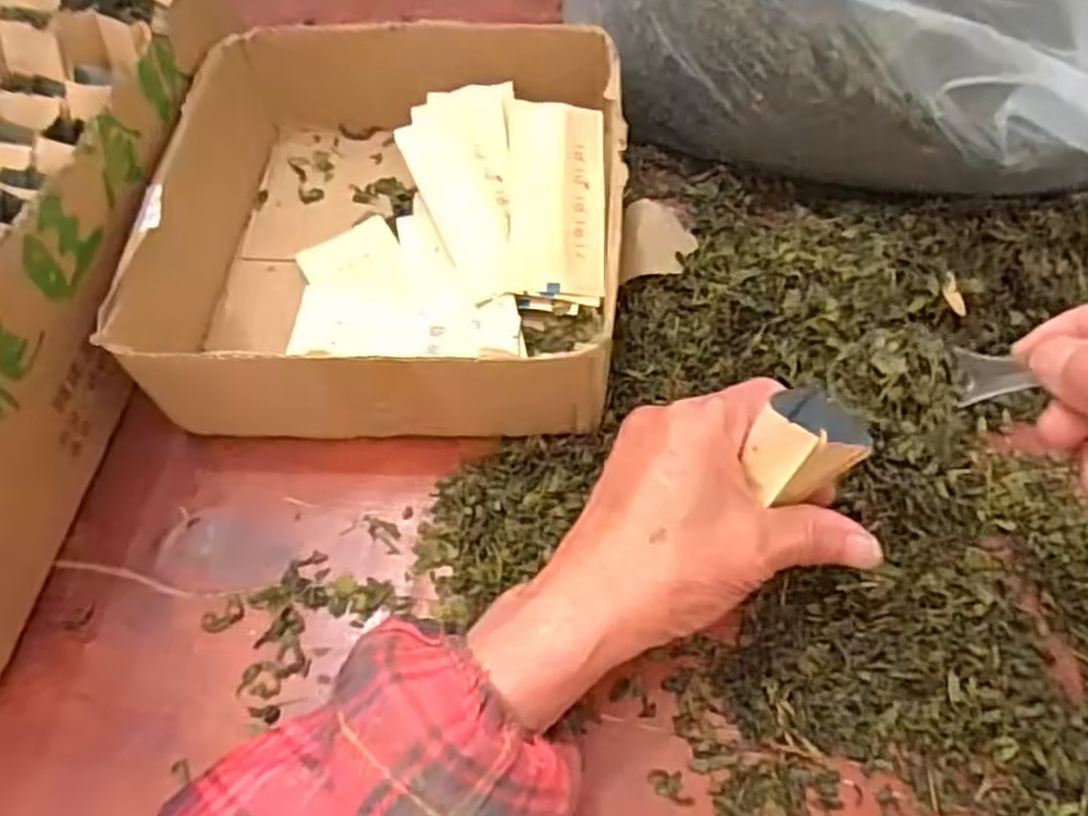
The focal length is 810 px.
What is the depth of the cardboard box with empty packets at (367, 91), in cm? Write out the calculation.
Opposite edges: (112, 277), (619, 277)
True span ~ 27.2 cm
Apparent span = 619 - 112 = 507 px
Distance from the camera = focal length * true span / apparent span = 810 * 27.2 / 507 = 43.5 cm
